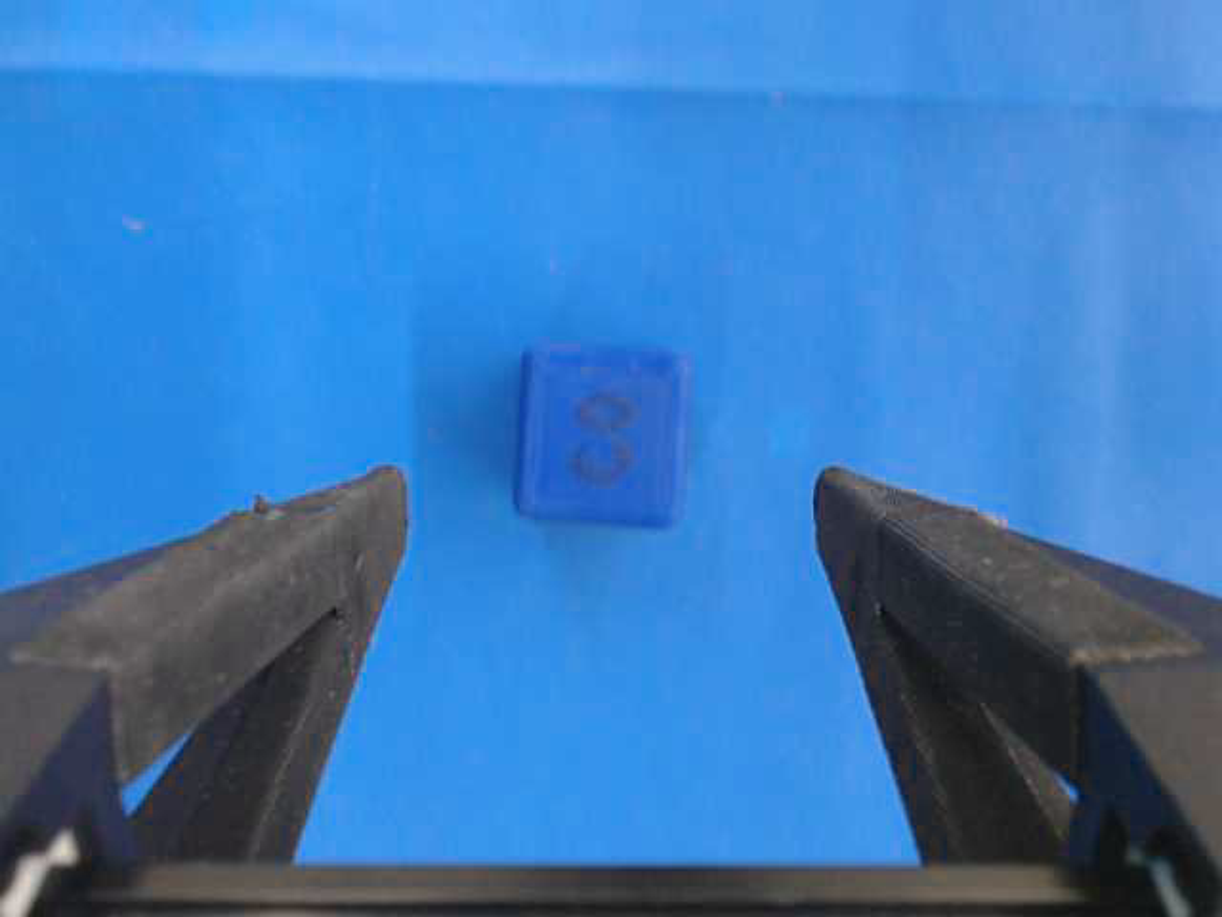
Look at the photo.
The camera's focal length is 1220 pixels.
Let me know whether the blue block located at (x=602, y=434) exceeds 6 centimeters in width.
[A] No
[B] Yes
[A]
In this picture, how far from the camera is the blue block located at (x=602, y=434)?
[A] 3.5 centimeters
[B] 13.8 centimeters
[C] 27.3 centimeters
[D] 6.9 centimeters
[C]
